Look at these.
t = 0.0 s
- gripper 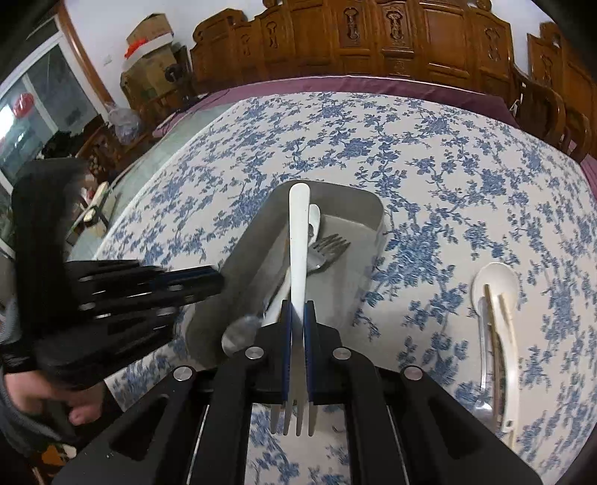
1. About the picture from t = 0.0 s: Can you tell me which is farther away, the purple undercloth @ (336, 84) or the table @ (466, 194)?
purple undercloth
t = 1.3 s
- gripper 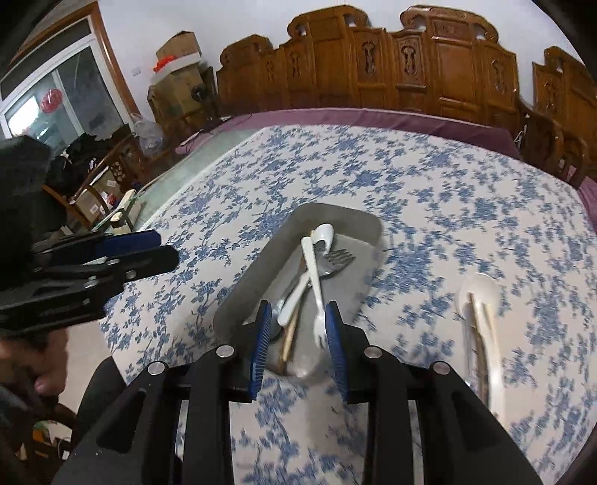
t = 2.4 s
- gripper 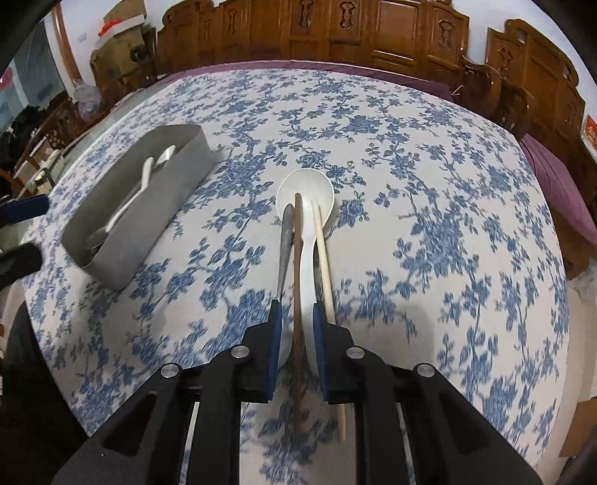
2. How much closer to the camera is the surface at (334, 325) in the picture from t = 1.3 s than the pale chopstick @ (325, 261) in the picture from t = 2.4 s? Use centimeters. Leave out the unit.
7.2
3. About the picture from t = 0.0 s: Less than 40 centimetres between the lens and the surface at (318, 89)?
No
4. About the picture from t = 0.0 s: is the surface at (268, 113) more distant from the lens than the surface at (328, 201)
Yes
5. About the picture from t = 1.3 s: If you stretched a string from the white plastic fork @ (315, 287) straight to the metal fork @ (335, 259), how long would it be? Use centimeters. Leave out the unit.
4.7
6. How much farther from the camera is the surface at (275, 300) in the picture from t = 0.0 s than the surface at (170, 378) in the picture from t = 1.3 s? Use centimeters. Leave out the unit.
15.1
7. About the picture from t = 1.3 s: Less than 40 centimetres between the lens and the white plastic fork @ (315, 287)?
Yes
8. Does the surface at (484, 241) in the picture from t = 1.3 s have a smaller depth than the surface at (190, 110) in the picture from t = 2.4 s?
Yes
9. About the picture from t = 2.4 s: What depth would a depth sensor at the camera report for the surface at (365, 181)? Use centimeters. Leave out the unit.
23.2
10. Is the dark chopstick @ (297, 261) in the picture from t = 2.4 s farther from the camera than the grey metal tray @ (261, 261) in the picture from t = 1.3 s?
No
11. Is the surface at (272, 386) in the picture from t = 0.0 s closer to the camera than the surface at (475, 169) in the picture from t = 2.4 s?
Yes
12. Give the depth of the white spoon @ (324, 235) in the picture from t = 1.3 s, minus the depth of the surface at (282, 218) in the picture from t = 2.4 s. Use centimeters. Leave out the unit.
10.5
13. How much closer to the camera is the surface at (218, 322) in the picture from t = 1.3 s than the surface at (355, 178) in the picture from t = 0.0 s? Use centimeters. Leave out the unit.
7.6
